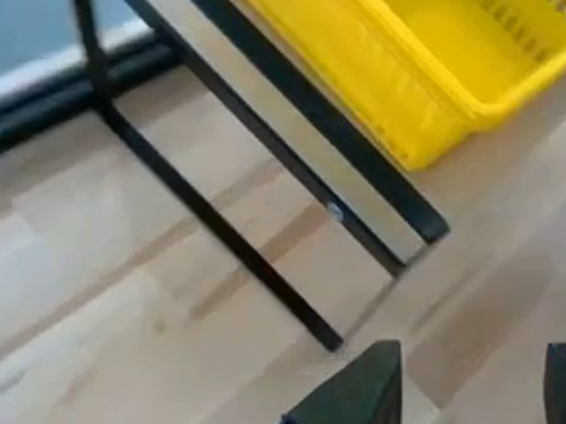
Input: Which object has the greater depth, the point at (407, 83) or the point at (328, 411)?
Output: the point at (407, 83)
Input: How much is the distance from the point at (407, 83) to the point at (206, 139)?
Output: ~8.6 inches
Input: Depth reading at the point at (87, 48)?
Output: ~14.6 inches
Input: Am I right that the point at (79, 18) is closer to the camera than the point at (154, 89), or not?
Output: yes
